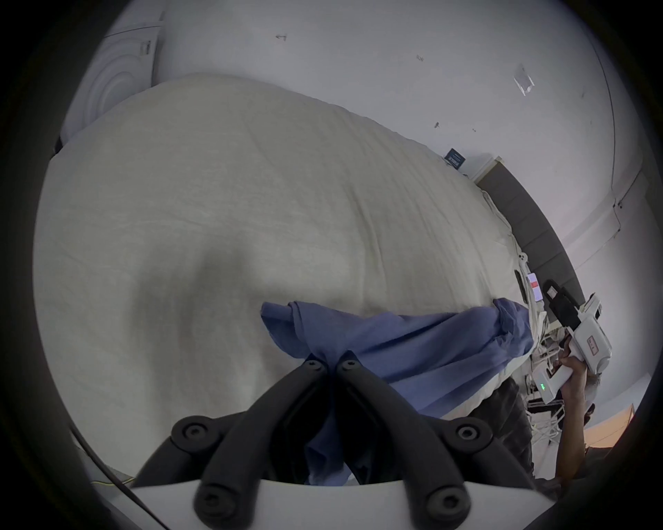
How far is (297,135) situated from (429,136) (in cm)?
105.2

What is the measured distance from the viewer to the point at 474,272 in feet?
1.313

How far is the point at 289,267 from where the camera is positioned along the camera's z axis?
197mm

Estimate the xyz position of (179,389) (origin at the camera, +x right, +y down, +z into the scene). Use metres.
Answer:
(-0.119, 0.096, 0.101)

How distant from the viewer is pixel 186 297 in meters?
0.138

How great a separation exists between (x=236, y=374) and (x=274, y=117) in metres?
0.487

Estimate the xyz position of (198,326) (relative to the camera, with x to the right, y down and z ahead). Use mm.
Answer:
(-110, 50, 133)

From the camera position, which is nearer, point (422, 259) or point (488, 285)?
point (422, 259)

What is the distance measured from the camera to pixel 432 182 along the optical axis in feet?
1.883

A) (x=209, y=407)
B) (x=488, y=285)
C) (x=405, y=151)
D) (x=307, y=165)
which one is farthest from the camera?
(x=405, y=151)

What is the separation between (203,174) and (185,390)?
0.804 ft

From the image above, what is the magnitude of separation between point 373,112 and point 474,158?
867mm

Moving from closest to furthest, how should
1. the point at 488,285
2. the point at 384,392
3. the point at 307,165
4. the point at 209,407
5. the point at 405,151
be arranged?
the point at 384,392 → the point at 209,407 → the point at 307,165 → the point at 488,285 → the point at 405,151

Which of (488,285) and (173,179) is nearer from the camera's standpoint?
(173,179)

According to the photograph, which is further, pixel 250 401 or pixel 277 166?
pixel 277 166

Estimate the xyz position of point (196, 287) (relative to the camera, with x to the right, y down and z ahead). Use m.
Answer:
(-0.119, 0.019, 0.146)

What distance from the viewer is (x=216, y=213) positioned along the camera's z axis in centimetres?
18.8

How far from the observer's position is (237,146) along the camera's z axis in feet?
0.831

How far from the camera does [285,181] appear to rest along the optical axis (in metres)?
0.256

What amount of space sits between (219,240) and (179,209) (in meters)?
0.068

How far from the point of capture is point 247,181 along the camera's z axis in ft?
0.747

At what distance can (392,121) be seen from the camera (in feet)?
2.867

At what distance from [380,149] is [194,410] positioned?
2.193 ft
